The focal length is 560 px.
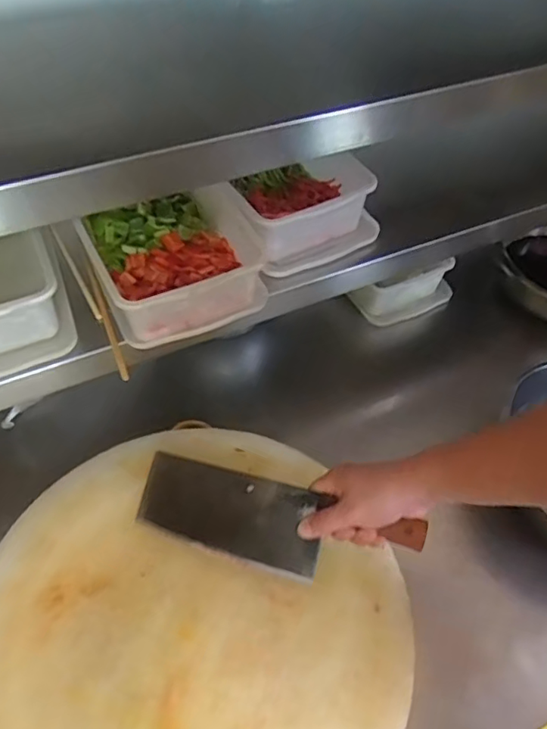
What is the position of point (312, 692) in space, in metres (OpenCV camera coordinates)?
(0.040, 0.331, 0.561)

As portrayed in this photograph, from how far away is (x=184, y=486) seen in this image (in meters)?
0.640

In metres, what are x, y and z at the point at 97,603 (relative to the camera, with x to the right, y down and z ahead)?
(-0.189, 0.258, 0.604)

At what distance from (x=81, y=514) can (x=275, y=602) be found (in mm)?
246

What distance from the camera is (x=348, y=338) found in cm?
98.4

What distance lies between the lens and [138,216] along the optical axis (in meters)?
0.702

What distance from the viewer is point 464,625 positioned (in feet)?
2.261

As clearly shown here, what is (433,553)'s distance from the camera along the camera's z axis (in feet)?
2.463

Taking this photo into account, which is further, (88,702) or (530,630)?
(530,630)

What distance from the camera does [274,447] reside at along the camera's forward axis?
0.727 meters

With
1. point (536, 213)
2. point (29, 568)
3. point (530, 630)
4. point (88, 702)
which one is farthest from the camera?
point (536, 213)

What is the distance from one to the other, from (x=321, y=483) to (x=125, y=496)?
233 millimetres

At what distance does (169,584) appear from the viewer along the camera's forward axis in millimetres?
617

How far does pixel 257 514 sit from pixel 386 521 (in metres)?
0.144

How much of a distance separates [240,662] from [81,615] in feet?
0.575

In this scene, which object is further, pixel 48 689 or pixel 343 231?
pixel 343 231

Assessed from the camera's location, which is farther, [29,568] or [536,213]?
[536,213]

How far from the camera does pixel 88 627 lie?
1.923 feet

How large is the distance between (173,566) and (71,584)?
0.365ft

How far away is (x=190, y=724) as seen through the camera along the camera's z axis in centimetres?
54.0

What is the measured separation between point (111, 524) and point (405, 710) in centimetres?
37.0

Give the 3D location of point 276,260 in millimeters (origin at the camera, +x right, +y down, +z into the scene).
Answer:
(4, -129, 695)

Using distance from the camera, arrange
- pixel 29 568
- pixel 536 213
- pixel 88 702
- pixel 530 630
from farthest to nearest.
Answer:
pixel 536 213 → pixel 530 630 → pixel 29 568 → pixel 88 702
